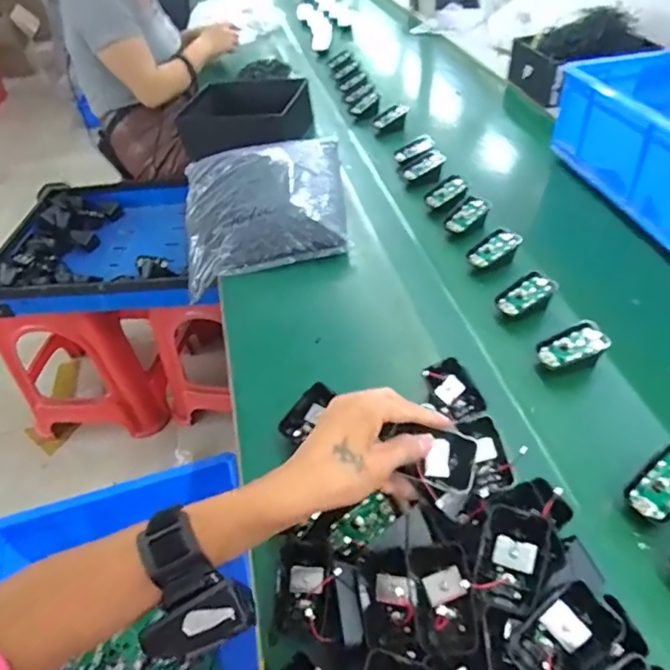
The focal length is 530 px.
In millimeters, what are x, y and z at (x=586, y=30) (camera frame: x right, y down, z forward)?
(515, -624, 1095)

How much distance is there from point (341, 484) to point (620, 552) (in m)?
0.274

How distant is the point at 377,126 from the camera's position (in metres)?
1.104

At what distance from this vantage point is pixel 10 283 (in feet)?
3.751

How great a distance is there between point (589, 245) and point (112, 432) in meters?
1.346

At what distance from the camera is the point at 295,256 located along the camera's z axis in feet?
2.587

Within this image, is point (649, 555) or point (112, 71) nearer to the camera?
point (649, 555)

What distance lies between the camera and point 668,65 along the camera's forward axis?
890 millimetres

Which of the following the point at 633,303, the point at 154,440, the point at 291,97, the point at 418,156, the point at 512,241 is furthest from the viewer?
the point at 154,440

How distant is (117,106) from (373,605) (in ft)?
4.892

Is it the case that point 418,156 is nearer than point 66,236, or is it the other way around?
point 418,156

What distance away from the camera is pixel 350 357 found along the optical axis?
701mm

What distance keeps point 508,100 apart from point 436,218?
58.9 centimetres

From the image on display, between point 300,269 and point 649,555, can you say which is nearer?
point 649,555

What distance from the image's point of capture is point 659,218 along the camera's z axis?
729 millimetres

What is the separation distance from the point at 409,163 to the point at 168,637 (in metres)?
0.835

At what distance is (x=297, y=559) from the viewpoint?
0.446 metres

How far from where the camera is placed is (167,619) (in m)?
0.337

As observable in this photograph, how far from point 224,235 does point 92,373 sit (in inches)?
44.97

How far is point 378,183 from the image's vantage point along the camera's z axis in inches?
36.96

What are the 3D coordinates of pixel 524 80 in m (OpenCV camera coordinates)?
(0.414, -0.556, 1.164)

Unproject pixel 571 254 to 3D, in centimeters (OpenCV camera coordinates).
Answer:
(32.7, -11.2, 73.8)

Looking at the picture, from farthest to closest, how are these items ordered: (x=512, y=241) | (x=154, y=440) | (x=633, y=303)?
(x=154, y=440) → (x=512, y=241) → (x=633, y=303)
